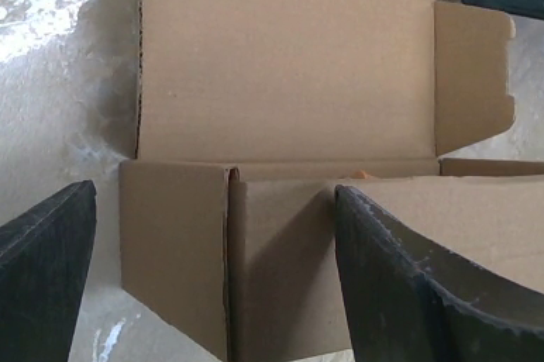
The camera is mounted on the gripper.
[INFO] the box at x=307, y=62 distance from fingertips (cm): 13.2
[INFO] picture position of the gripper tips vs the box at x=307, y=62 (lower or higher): lower
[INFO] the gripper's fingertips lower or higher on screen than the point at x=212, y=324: higher
